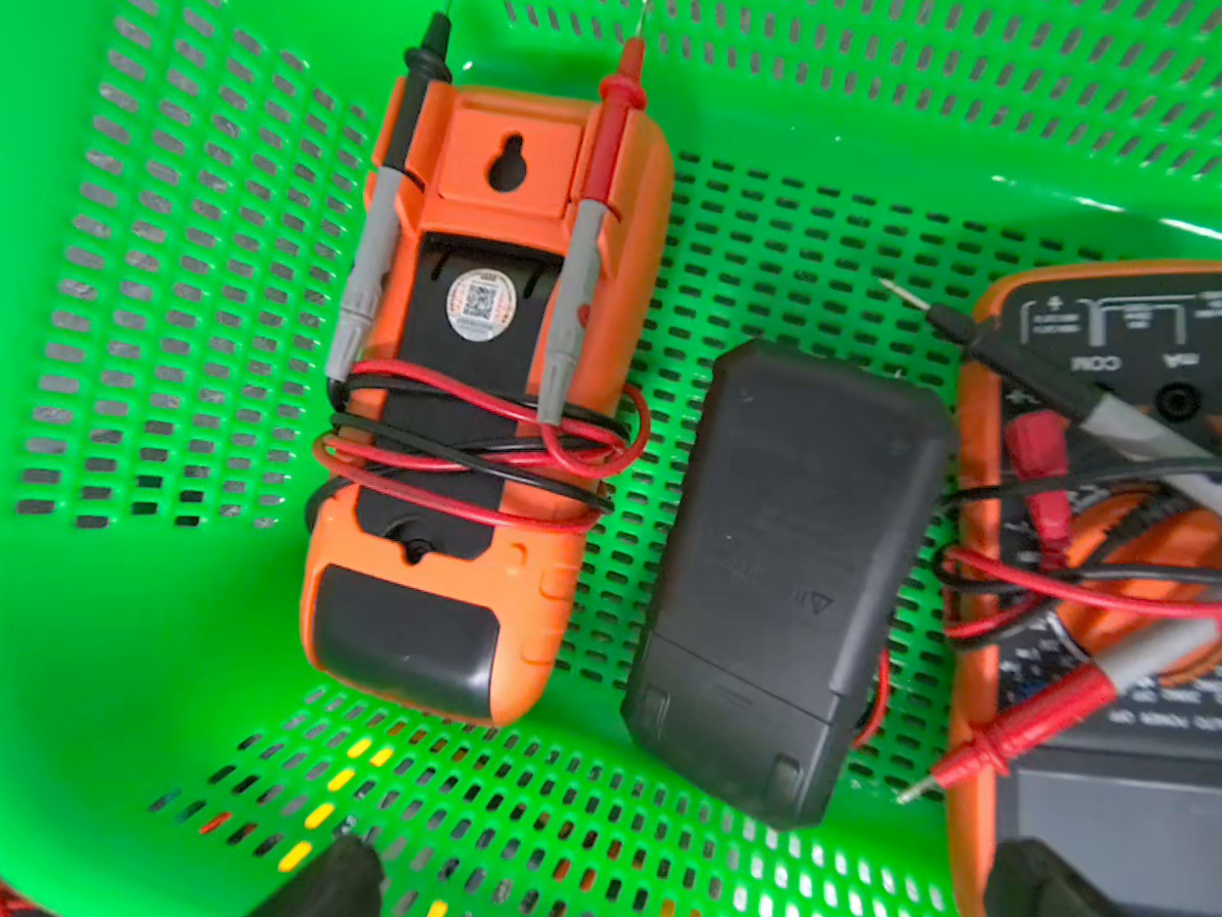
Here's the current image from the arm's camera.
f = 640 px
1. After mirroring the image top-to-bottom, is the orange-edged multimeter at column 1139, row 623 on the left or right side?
Right
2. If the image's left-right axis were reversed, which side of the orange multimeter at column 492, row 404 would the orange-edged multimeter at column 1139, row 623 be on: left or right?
Left
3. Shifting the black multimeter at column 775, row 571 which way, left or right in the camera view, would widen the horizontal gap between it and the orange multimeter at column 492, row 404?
Right
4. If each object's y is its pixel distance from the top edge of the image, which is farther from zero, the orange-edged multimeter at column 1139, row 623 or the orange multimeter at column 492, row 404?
The orange-edged multimeter
